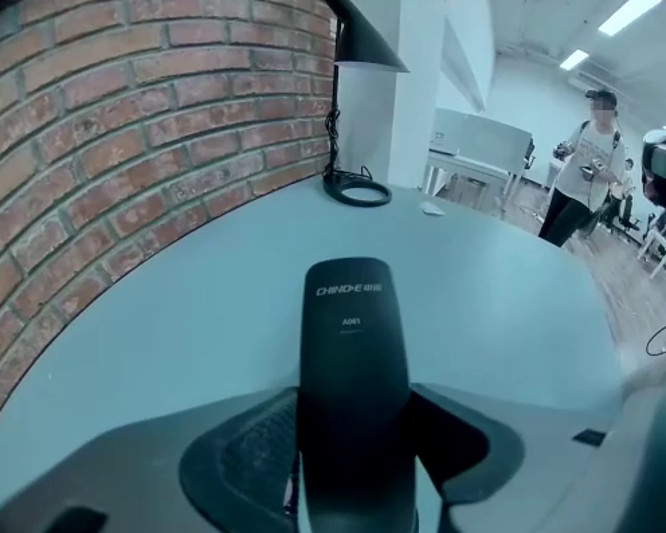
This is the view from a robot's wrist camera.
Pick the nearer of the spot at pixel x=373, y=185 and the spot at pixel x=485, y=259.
The spot at pixel x=485, y=259

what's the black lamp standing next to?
it's on the table next to the brick wall and a white pillar.

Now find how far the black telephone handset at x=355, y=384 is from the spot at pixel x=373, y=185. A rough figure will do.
52 centimeters

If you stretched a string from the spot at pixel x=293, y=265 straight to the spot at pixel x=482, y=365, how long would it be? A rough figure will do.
27 centimeters

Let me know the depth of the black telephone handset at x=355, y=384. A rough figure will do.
8 centimeters

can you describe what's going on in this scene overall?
a gripper is holding a long black device upright over a pale table that sits beside a brick wall. a black lamp stands at the back of the table, and to the right there's a bright room with white desks and someone in a cap and light t-shirt standing there.

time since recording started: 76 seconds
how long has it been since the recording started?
76 seconds

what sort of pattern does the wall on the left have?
it has rows of reddish bricks with greyish mortar lines between them.

